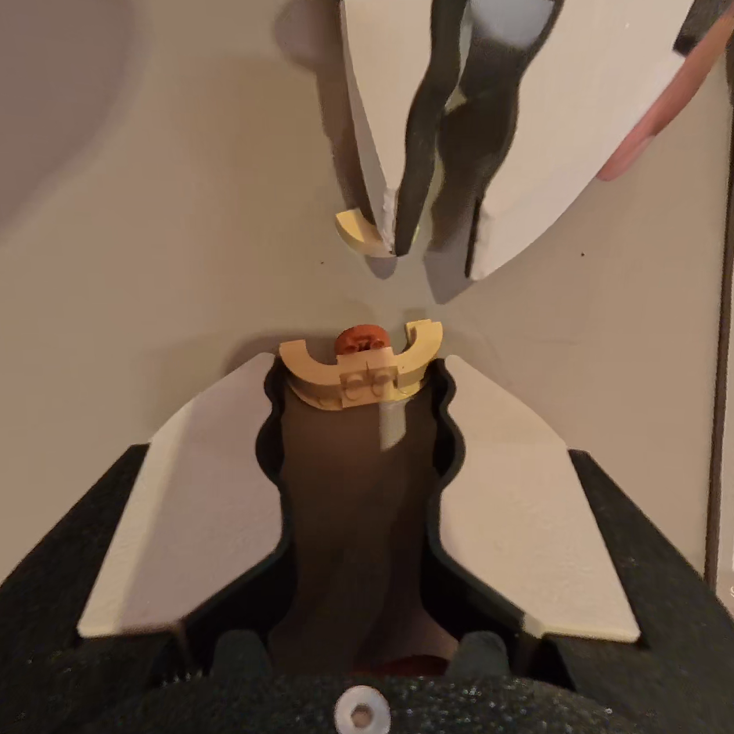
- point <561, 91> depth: 9.4cm
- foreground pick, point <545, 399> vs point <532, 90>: Point <532, 90>
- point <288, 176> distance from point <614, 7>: 10.4cm
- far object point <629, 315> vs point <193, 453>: Point <629, 315>
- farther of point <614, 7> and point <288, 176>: Point <288, 176>
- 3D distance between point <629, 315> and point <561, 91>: 8.7cm
